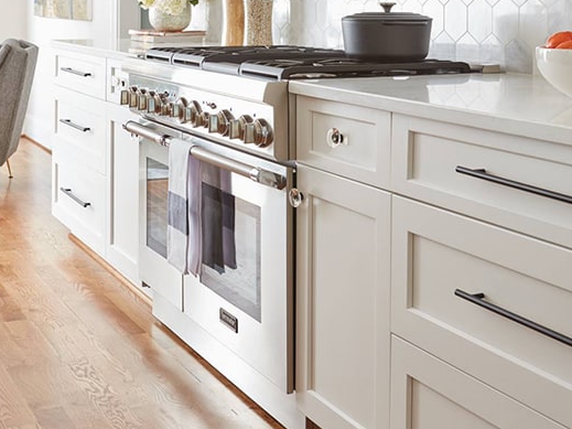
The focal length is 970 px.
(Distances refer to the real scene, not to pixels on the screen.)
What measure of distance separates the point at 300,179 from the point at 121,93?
1.33 m

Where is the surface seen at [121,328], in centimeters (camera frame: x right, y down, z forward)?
(-57, 39, 335)

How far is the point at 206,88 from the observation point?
2665 mm

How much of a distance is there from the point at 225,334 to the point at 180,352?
0.41m

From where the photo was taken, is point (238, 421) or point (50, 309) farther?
point (50, 309)

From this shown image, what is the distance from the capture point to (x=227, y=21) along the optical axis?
3.75 m

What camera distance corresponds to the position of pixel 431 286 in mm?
1828

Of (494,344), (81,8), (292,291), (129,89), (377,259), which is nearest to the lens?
(494,344)

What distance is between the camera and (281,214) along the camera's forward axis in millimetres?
2344

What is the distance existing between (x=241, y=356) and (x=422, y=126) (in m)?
1.08

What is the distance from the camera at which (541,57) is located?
5.58ft

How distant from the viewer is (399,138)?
73.4 inches

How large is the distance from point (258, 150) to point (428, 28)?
0.58m

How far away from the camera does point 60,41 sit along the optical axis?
4472 mm

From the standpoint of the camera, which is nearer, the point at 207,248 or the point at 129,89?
the point at 207,248

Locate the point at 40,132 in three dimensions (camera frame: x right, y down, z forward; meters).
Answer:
(-1.94, -0.65, 7.68)

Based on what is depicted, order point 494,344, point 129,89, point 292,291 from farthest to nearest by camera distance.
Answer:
point 129,89 → point 292,291 → point 494,344

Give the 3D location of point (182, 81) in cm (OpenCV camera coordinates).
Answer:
(-30, -39, 283)

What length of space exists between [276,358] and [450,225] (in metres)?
0.84

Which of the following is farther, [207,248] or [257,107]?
[207,248]

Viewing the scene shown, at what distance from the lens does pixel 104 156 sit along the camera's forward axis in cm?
391

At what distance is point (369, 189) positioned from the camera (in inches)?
78.3

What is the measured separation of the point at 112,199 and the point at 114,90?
1.42 ft
